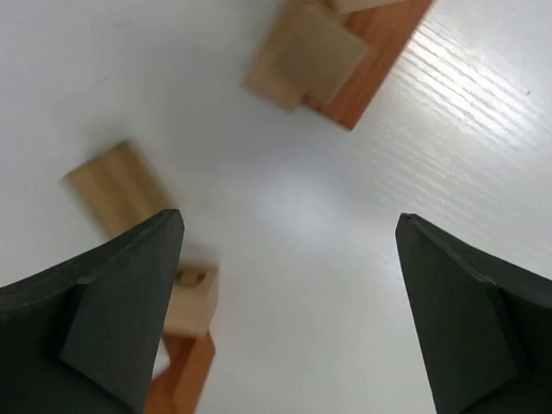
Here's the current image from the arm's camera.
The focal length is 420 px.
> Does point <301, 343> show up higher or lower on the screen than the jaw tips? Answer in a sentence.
Point <301, 343> is lower in the image.
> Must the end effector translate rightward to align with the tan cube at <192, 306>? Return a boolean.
False
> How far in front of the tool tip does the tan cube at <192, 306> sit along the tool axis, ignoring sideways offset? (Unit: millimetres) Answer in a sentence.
Looking down the gripper's axis, the fingertips are behind the tan cube at <192, 306> by 11 mm.
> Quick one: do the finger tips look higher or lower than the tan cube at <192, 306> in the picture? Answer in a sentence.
In the picture, the finger tips appear higher than the tan cube at <192, 306>.
